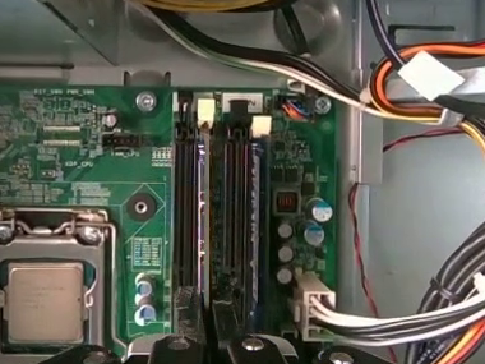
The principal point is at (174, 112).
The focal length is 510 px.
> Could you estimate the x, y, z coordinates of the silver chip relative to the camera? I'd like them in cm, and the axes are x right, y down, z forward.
(-5.2, 7.1, 20.1)
